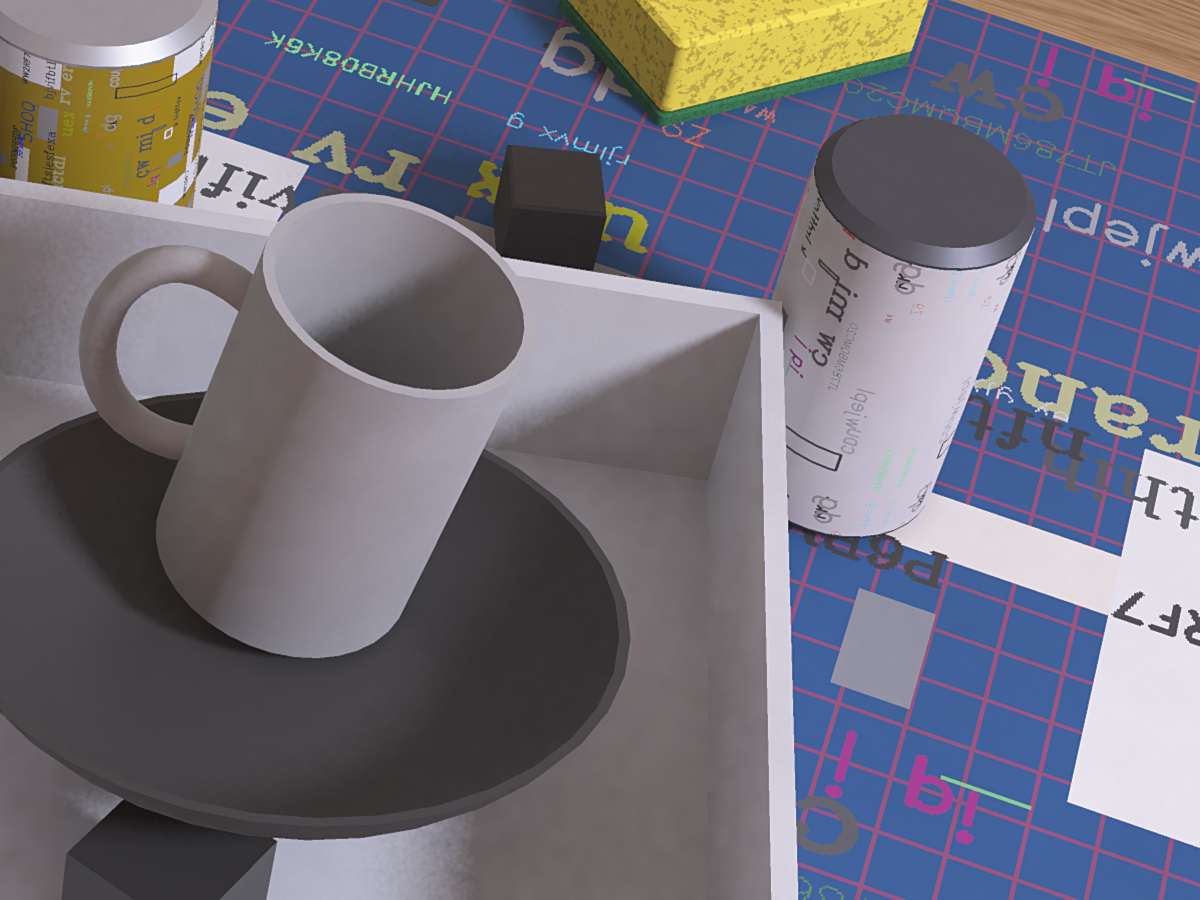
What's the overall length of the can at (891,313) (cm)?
Approx. 13.3 cm.
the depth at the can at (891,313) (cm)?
Approx. 86.5 cm.
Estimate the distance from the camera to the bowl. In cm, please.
Approx. 79.2 cm.
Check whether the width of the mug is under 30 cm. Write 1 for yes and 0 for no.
1
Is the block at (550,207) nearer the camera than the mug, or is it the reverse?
The mug.
